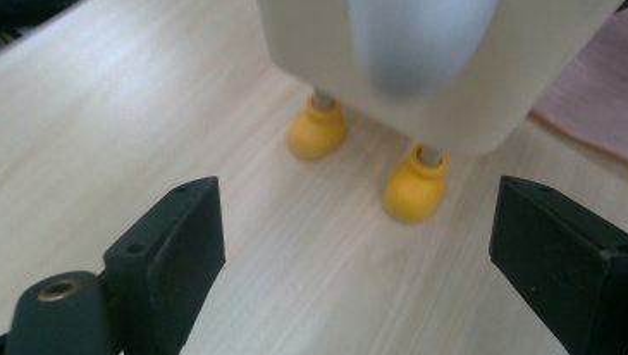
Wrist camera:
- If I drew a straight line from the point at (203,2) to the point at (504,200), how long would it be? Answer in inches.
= 13.4
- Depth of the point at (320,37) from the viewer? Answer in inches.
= 6.7
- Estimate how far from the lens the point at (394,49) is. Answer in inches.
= 4.4
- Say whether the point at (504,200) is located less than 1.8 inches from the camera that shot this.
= nope
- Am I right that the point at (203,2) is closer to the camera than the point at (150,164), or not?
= nope
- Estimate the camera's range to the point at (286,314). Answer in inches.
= 8.3
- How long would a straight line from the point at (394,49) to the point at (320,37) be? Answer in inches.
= 2.6
